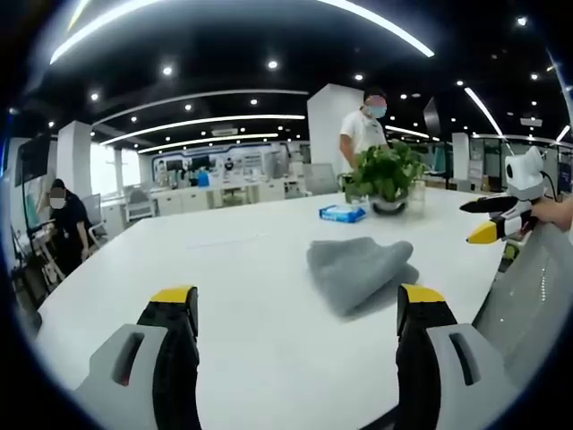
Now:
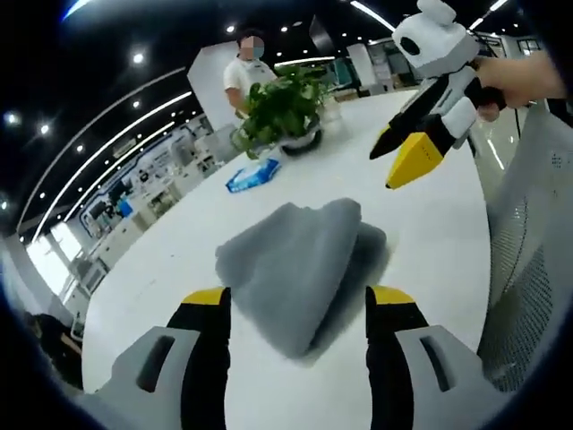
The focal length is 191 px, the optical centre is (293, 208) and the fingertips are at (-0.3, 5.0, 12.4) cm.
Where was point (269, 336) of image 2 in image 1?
[330, 298]
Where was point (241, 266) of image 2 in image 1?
[327, 257]
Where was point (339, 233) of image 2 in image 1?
[394, 260]
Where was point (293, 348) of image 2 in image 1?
[340, 309]
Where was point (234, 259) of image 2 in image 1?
[324, 251]
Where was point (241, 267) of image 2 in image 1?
[327, 257]
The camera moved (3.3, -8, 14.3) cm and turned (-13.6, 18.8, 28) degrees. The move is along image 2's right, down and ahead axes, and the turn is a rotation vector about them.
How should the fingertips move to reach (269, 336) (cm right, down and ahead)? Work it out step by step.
In image 1: (330, 298)
Lens distortion: too large to triangulate
Depth by eye ~ 15.8 cm
Right of the camera ~ -2.4 cm
Down from the camera ~ 12.7 cm
Offset = (right, down, depth) - fingertips = (-2.4, 12.7, 15.8) - (-0.3, 5.0, 12.4) = (-2.1, 7.7, 3.4) cm
If I closed now, would that point be between the fingertips? no
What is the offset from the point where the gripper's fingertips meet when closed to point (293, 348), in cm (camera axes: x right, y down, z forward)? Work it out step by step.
In image 1: (340, 309)
Lens distortion: too large to triangulate
Depth by eye ~ 14.3 cm
Right of the camera ~ -0.1 cm
Down from the camera ~ 13.0 cm
Offset = (right, down, depth) - fingertips = (-0.1, 13.0, 14.3) - (-0.3, 5.0, 12.4) = (0.2, 8.0, 1.9) cm
If I closed now, would that point be between the fingertips? no
